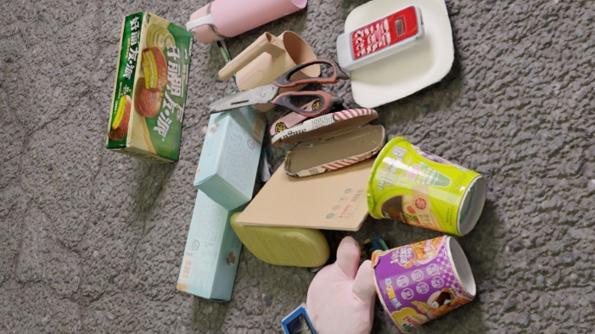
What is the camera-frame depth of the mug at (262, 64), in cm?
116.8
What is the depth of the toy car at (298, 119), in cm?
115.1
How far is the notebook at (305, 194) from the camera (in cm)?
108.5
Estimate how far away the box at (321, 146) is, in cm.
109.9
